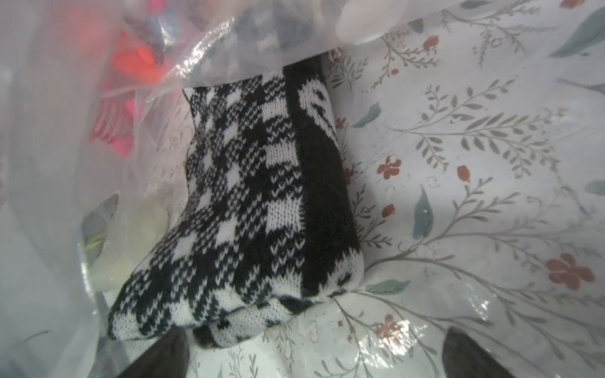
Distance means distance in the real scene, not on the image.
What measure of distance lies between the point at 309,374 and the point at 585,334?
146 mm

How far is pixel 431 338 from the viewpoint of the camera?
14.2cm

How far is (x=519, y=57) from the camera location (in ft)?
0.510

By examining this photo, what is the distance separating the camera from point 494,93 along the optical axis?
159 mm

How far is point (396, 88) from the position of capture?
211 millimetres

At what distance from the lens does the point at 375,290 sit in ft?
0.562

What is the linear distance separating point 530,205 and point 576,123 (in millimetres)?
43

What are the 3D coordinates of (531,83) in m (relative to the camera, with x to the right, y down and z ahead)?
(0.126, -0.054, 0.146)

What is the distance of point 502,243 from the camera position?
13.4 centimetres

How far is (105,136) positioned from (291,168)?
0.510 m

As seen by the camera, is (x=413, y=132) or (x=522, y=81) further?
(x=413, y=132)

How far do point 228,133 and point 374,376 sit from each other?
186 millimetres

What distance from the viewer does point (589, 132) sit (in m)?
0.123

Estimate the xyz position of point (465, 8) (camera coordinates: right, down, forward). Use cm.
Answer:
(11.6, -12.0, 19.1)

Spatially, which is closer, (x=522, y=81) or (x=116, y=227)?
(x=522, y=81)

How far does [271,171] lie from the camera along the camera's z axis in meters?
0.179

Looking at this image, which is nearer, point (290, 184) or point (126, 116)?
point (290, 184)
